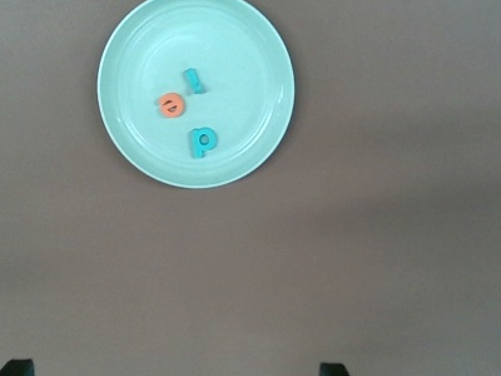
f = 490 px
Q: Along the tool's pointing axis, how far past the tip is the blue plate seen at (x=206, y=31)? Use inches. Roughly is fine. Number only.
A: 14
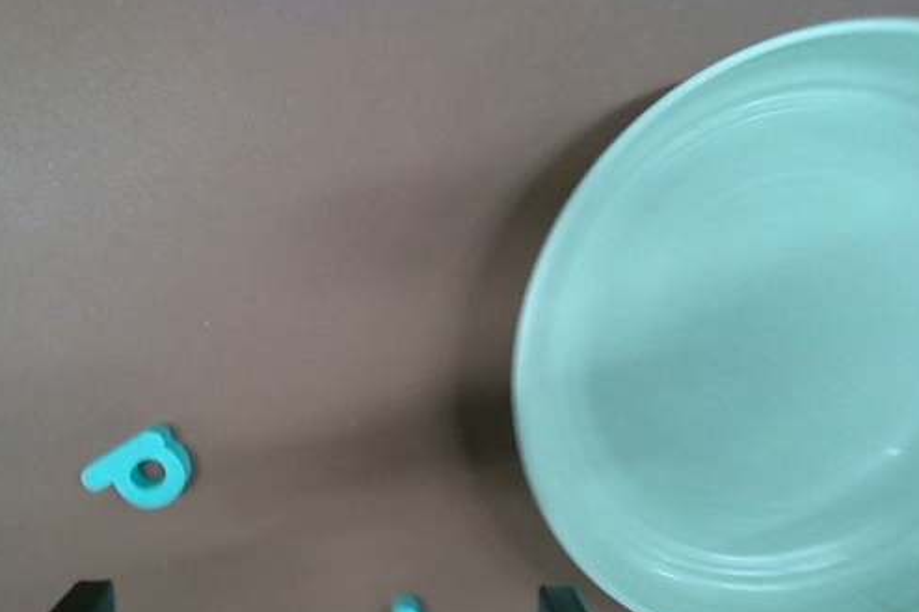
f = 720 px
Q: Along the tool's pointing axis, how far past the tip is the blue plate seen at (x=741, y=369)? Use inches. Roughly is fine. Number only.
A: 3
